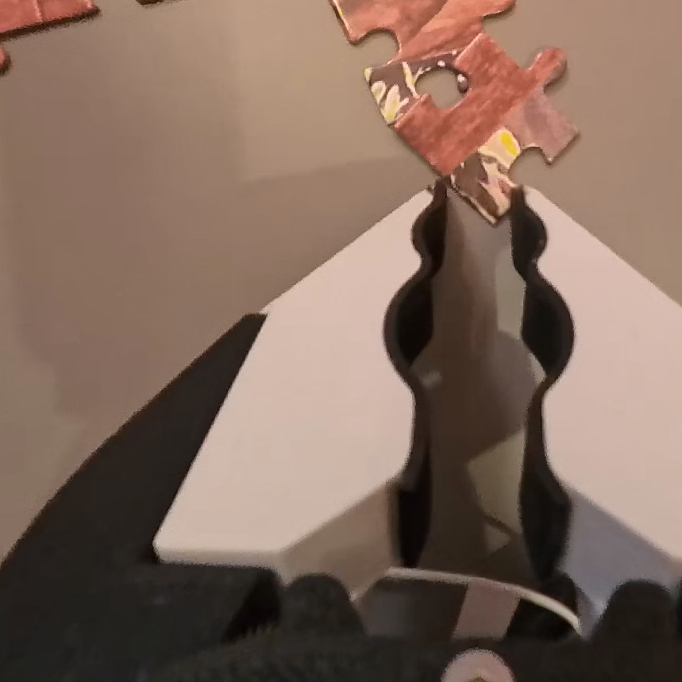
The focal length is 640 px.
- the table near <132, 229> distance to camera (centimeters): 16.2
- real distance the table near <132, 229> to the spot at <553, 344> (centimeters): 10.6
- distance between the spot at <22, 109> and the spot at <357, 633> (centimeters): 14.4
- the spot at <339, 373> camera range (centimeters): 8.8
- which nearer the spot at <553, 344> or the spot at <9, 483>: spot at <553, 344>
